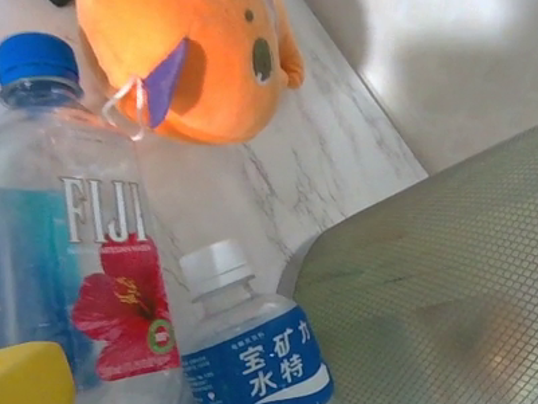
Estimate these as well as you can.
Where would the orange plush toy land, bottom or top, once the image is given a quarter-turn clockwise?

top

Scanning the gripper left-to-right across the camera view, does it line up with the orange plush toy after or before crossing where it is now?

before

